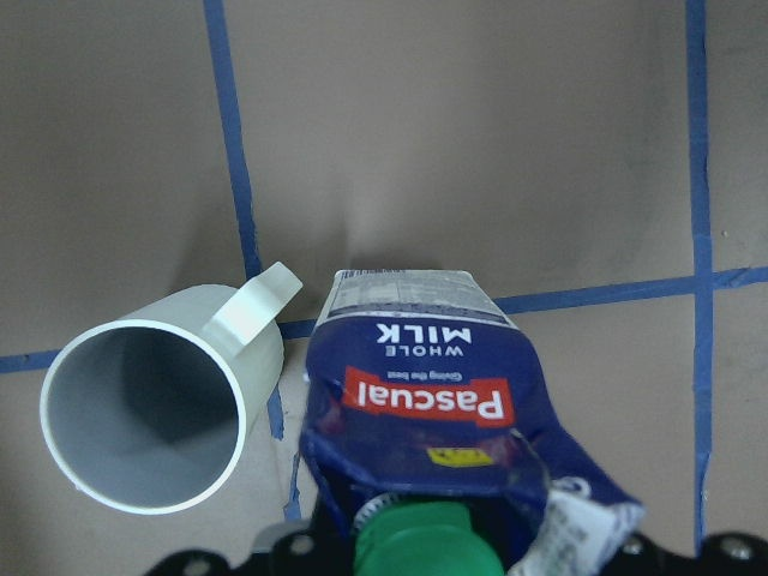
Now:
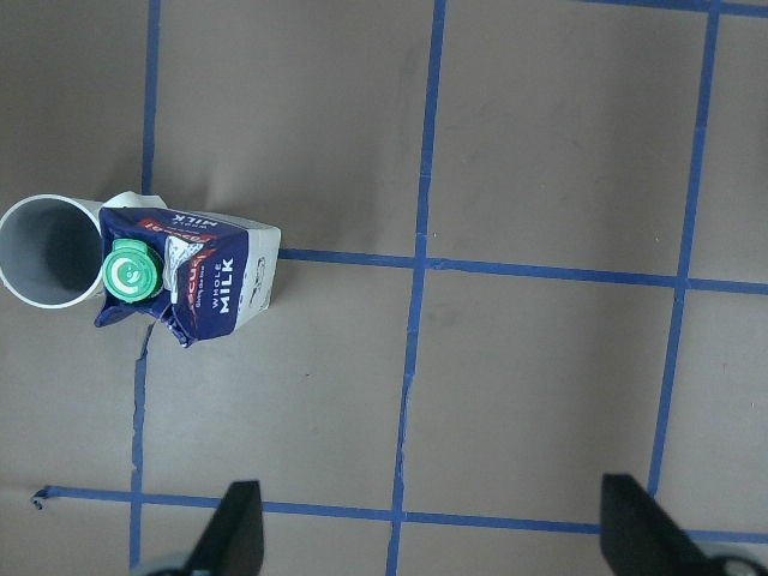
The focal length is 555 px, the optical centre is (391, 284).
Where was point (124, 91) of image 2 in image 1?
[183, 100]
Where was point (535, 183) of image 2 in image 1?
out of view
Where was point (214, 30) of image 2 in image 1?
out of view
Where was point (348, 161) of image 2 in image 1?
[568, 141]
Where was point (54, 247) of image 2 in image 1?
[133, 377]
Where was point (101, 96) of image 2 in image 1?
[149, 115]
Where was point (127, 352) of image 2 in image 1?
[270, 497]
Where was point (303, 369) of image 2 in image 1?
hidden
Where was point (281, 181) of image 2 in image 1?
[463, 196]
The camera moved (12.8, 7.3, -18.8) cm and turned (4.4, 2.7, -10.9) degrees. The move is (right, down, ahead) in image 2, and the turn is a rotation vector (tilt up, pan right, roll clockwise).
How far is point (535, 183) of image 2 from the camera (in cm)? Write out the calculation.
Same point in image 1: out of view, so can't triangulate
Depth ≈ 49.3 cm
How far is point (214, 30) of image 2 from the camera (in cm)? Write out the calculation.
Same point in image 1: out of view, so can't triangulate
Depth ≈ 47.4 cm
